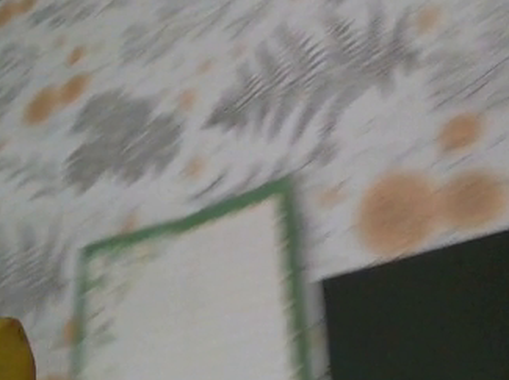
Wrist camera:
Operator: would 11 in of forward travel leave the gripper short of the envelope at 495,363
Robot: no
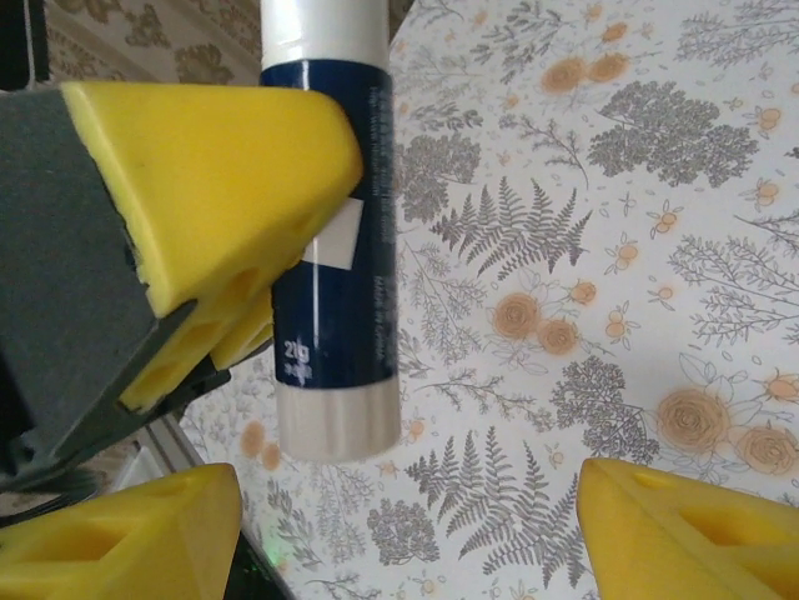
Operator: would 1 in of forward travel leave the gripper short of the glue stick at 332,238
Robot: no
